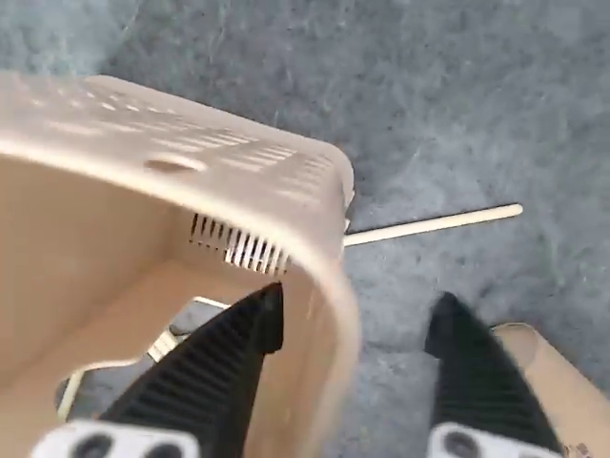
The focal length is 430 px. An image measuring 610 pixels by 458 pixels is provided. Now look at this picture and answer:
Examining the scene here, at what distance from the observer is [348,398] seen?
258 mm

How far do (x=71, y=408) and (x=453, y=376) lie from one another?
0.868 feet

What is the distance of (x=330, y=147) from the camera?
221 millimetres

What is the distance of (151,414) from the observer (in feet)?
0.266

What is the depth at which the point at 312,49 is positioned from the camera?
0.687 feet

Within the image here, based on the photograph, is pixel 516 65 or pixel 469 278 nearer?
pixel 516 65

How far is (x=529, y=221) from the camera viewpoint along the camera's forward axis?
0.227 metres

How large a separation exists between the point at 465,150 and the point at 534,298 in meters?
0.091

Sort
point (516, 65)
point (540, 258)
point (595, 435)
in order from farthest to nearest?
1. point (540, 258)
2. point (516, 65)
3. point (595, 435)

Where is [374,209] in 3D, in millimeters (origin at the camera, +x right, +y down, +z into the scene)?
(32, -11, 229)

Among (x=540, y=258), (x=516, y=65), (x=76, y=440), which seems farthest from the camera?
(x=540, y=258)

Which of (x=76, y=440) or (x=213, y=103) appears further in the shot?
(x=213, y=103)

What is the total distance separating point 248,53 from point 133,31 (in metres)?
0.057

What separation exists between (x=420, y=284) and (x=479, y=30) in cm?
13.1

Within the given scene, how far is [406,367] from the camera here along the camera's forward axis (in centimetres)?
25.1

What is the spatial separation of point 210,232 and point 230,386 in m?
0.152

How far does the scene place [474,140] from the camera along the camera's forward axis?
0.217m

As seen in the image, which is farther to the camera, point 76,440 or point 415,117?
point 415,117

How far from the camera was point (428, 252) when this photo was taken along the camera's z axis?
233 millimetres

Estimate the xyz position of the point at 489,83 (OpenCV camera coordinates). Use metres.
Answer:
(0.085, -0.071, 0.210)

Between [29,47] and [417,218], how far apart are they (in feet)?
0.710

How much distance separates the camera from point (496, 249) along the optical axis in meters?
0.231

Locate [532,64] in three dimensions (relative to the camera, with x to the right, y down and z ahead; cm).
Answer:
(10.5, -7.9, 20.7)
